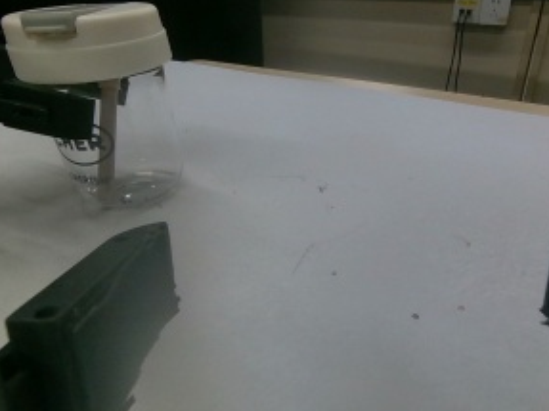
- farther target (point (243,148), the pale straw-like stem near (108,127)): point (243,148)
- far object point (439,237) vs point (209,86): point (209,86)
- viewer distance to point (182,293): 20.8cm
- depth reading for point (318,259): 22.1cm
